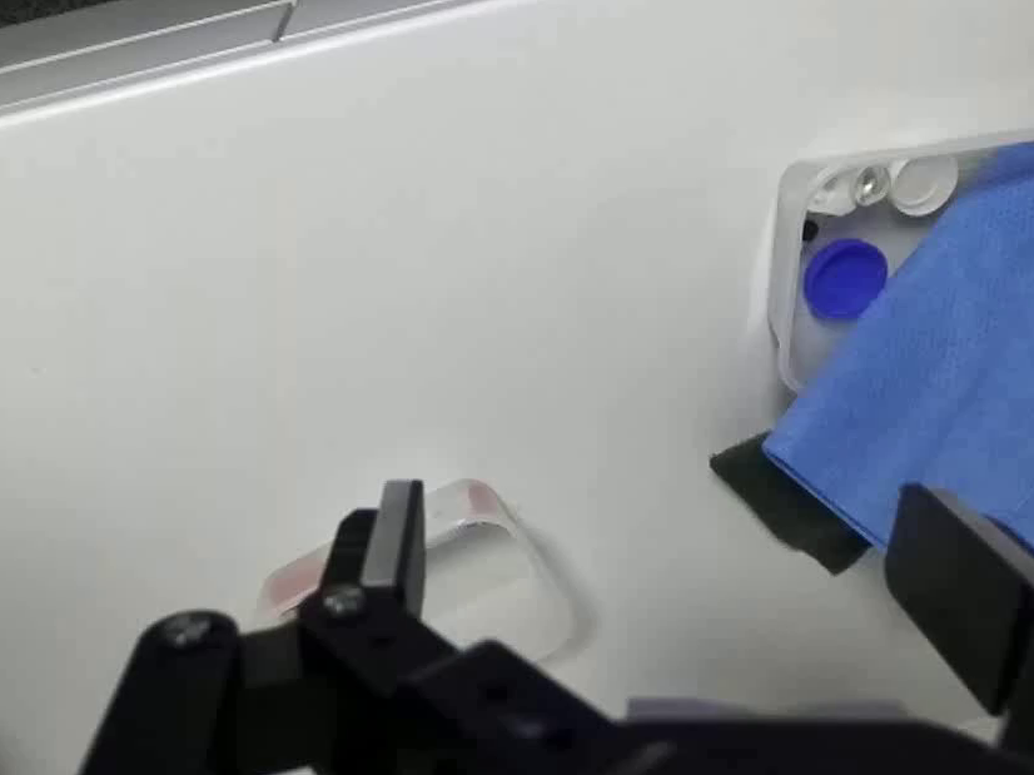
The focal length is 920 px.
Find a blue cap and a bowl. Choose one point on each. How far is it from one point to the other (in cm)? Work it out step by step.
Blue cap: at (846, 278), depth ≈ 43.3 cm
Bowl: at (789, 246), depth ≈ 42.0 cm
Gap across the image ≈ 3.4 cm
Depth gap = 43.3 - 42.0 = 1.3 cm
Total distance = sqrt(gap across the image^2 + depth gap^2) = sqrt(3.4^2 + 1.3^2) = 3.6 cm
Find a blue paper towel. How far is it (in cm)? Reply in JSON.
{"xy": [1023, 346], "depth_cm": 40.6}
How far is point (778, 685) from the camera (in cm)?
60.4
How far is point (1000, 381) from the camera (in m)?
0.407
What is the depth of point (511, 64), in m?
0.369
